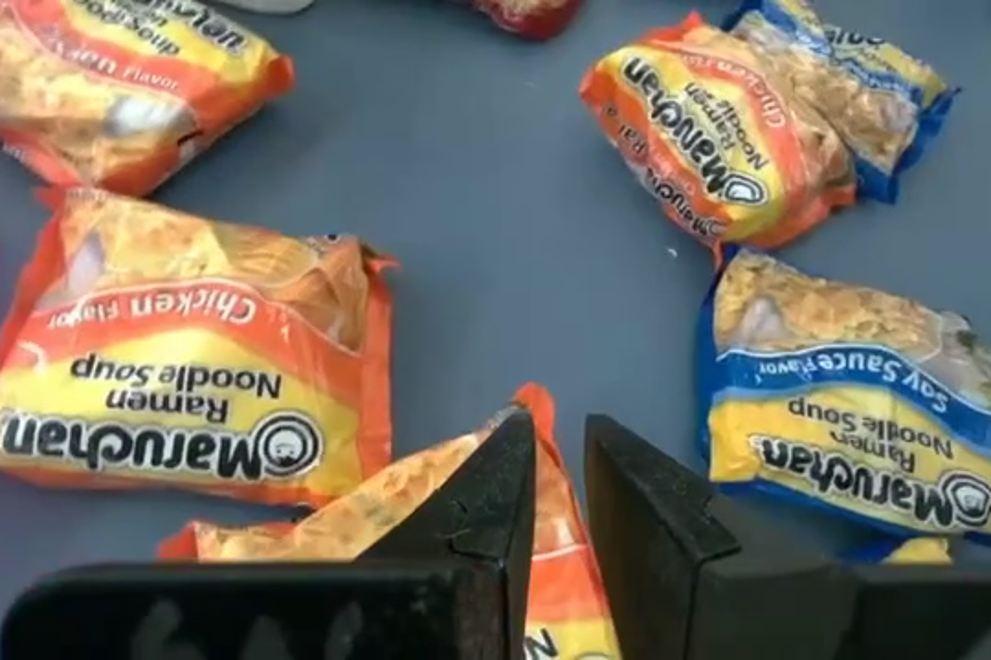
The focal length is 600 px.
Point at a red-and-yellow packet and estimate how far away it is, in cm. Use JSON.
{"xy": [740, 158], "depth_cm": 27.1}
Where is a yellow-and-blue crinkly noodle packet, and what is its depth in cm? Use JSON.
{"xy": [850, 409], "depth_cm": 23.2}
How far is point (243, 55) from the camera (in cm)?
27.1
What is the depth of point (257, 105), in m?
0.281
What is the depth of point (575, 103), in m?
0.329
